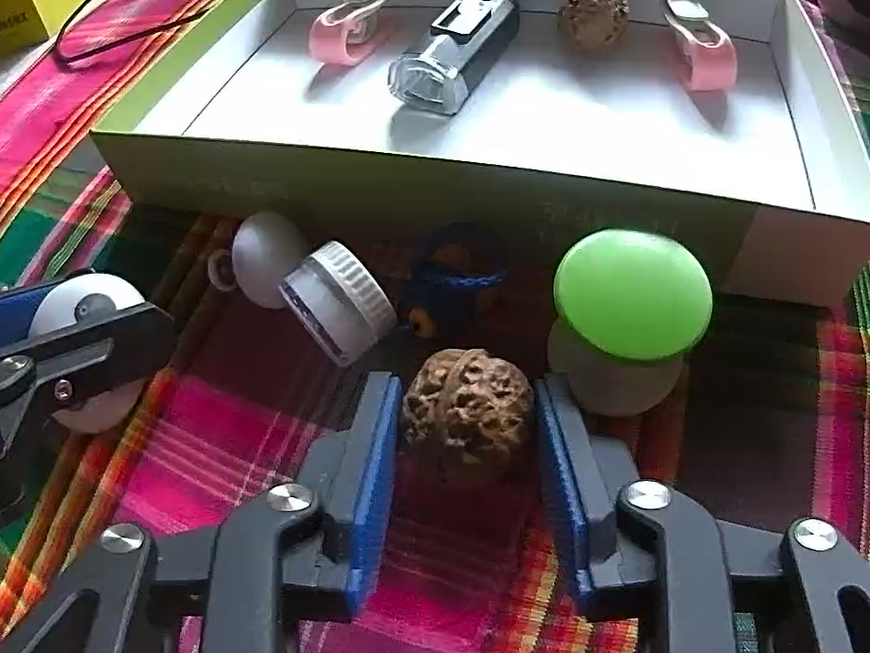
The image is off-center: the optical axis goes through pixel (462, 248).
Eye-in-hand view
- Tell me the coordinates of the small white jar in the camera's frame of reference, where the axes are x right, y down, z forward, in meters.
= (-0.027, 0.011, 0.125)
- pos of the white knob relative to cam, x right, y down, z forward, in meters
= (-0.048, 0.002, 0.137)
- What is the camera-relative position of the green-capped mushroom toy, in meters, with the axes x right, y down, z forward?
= (0.035, 0.009, 0.110)
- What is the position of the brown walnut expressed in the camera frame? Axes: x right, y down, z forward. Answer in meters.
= (0.001, 0.032, 0.106)
